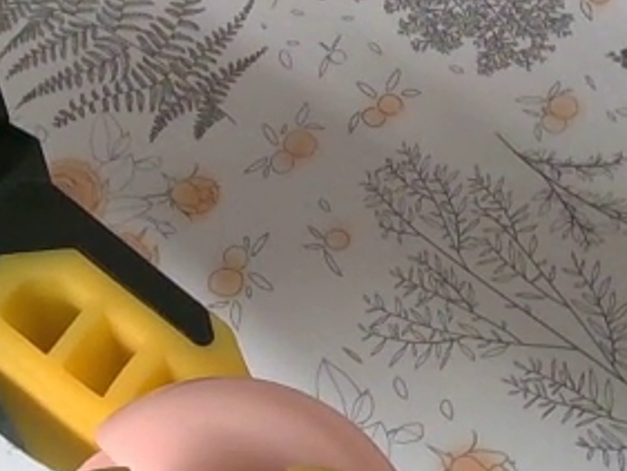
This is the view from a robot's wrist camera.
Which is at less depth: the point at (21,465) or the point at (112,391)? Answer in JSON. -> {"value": "point at (112,391)"}
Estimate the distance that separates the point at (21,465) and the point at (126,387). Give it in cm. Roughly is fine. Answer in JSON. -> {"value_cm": 19}
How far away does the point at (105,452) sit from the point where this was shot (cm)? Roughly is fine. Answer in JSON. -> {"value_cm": 10}
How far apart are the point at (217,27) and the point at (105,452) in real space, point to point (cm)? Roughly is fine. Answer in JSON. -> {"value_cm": 29}
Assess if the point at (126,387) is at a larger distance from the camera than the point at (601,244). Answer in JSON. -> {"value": false}
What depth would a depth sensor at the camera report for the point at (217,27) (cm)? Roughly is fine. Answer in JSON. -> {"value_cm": 37}
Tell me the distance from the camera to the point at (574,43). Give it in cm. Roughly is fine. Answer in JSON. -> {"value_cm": 34}
